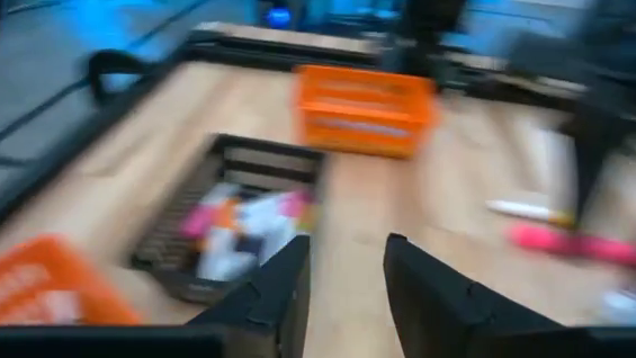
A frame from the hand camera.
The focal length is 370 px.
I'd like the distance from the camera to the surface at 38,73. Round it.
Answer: 227 centimeters
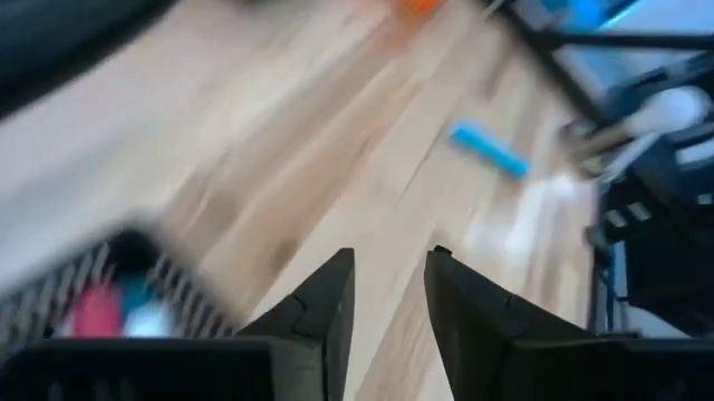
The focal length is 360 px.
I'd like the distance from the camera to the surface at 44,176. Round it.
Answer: 18 centimeters
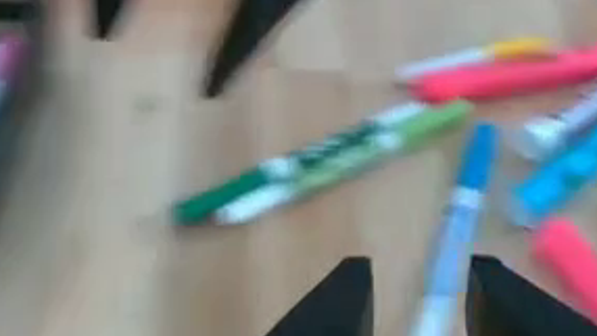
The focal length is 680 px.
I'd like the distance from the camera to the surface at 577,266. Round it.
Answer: 26 centimeters
